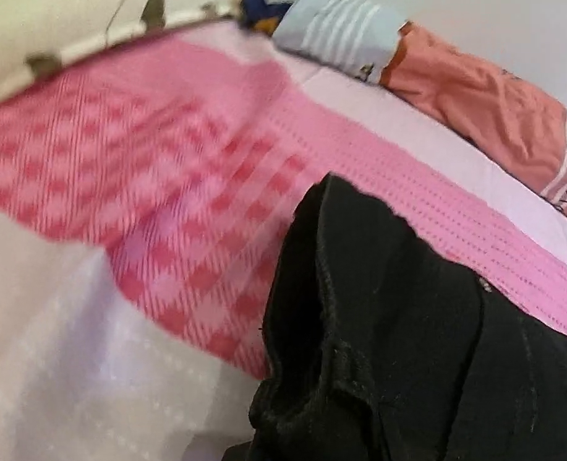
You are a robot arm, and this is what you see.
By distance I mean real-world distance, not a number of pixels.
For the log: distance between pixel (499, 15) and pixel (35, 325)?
approximately 670 mm
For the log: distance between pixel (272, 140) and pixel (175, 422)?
approximately 199 mm
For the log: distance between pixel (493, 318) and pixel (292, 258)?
approximately 102 mm
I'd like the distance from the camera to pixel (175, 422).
approximately 125 mm
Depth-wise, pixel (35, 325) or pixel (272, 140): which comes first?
pixel (35, 325)
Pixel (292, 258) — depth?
approximately 142 mm
